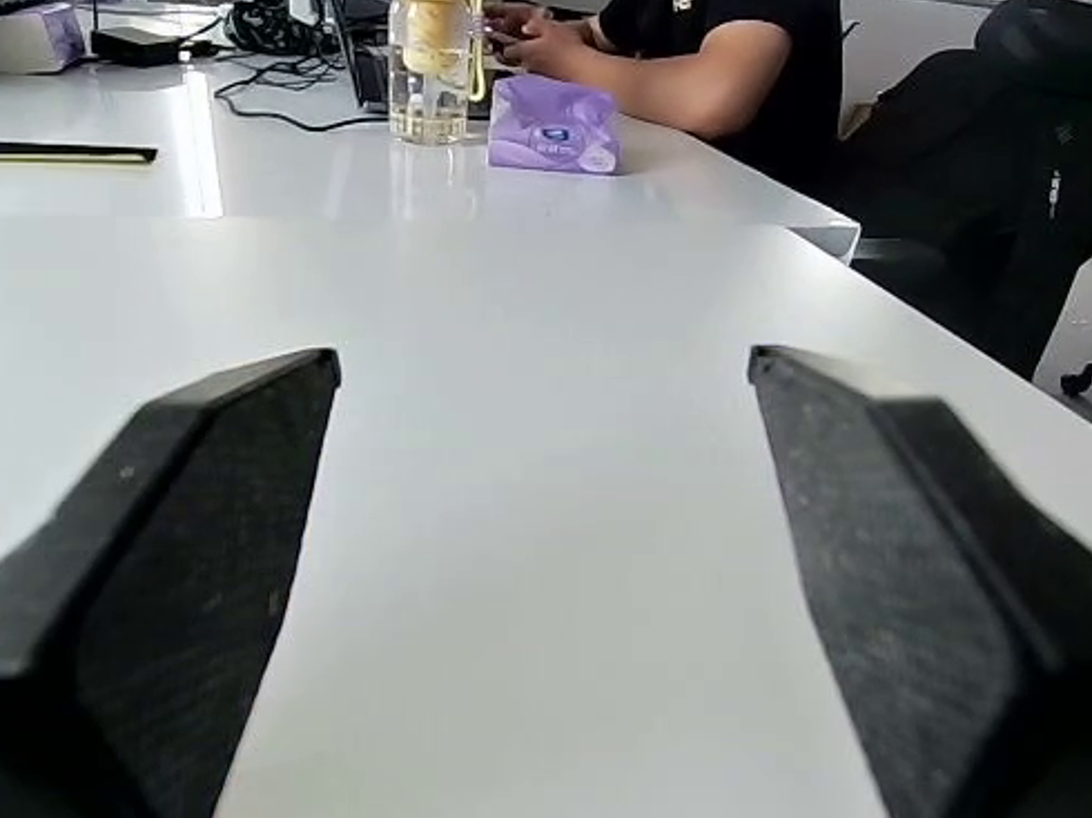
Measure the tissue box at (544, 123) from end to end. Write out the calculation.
Physical size ~ 10.7 cm
Opposite edges: (492, 120), (612, 129)
Size in pixels = sqrt((612 - 492)**2 + (129 - 120)**2) = 120 px
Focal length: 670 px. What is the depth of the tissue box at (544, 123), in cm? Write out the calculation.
Distance = focal length * physical size / size in pixels = 670 * 10.7 / 120 = 59.7 cm
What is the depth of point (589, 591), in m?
0.199
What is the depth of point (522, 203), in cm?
52.2
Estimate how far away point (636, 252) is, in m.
0.450
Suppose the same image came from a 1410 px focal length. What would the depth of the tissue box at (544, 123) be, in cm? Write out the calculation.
Distance = focal length * physical size / size in pixels = 1410 * 10.7 / 120 = 125.7 cm
